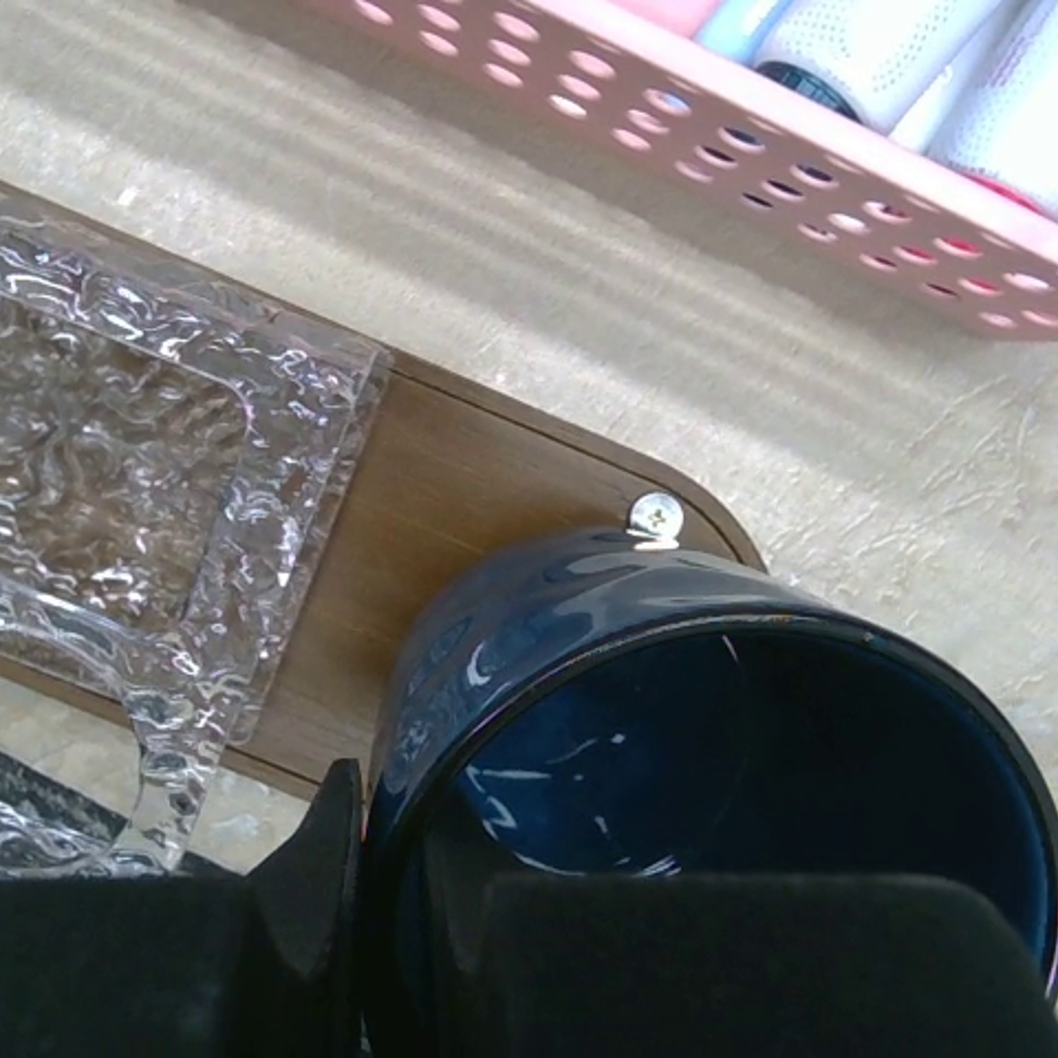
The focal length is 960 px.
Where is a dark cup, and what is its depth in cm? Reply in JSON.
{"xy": [671, 721], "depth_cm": 18.7}
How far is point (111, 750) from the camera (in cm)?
24.5
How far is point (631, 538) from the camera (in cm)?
19.6
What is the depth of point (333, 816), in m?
0.113
